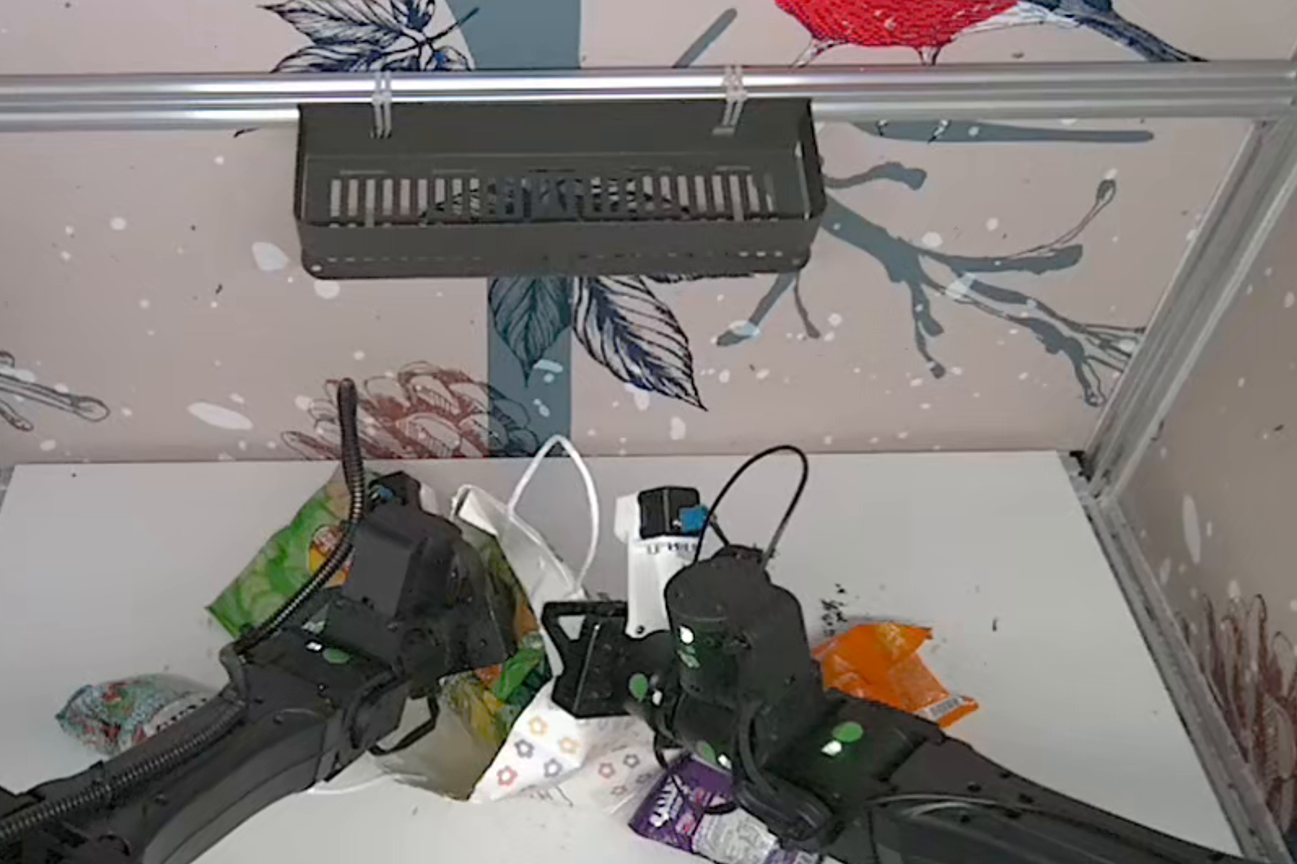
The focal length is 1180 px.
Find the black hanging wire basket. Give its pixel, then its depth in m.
(381, 197), 0.948 m
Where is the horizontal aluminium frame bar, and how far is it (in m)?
(352, 90), 0.945 m
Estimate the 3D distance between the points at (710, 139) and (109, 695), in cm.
67.0
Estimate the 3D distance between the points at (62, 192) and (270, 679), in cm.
59.6
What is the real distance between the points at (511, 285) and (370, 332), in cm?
14.6
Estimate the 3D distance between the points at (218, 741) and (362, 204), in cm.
53.2
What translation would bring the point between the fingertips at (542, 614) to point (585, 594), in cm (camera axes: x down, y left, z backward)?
-1.4, -2.7, 2.3
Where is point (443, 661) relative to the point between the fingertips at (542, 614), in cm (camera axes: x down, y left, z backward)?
3.0, 6.7, 3.1
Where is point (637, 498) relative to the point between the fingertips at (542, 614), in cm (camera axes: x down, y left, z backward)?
-7.4, -5.4, 8.4
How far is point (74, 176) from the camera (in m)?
1.01
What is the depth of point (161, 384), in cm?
119.6
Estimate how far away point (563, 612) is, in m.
0.79
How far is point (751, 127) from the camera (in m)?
0.94
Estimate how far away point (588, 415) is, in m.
1.23
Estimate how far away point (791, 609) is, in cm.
60.6
